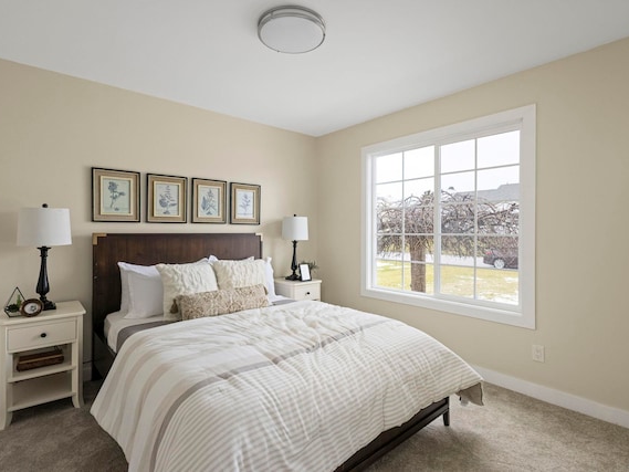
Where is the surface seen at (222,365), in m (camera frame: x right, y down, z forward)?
(-0.44, 0.61, 1.61)

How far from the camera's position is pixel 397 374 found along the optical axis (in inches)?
72.2

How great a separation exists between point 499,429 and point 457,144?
2338 millimetres

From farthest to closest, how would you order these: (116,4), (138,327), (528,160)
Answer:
(528,160), (138,327), (116,4)

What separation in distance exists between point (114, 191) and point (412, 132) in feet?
9.40

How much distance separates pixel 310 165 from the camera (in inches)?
176

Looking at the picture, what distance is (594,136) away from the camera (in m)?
2.43

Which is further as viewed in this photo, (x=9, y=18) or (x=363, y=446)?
(x=9, y=18)

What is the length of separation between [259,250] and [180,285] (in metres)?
1.35

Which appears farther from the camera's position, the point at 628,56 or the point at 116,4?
the point at 628,56

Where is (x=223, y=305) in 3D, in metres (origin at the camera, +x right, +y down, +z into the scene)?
(-0.68, 0.52, 2.54)

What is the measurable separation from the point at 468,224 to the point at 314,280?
5.82 ft

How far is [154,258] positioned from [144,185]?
0.68 metres

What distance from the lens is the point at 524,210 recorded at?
2731mm

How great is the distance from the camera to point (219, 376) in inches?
59.5

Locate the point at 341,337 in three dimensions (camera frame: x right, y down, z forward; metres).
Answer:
(0.16, 0.60, 2.04)

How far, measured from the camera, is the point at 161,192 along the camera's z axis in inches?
126

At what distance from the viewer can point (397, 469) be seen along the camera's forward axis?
1.84 m

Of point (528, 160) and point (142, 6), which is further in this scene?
point (528, 160)

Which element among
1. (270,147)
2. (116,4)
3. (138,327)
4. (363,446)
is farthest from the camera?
(270,147)

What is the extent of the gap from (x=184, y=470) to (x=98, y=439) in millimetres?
1261

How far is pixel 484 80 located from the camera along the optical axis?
2.89 metres

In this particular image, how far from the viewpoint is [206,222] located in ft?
11.5
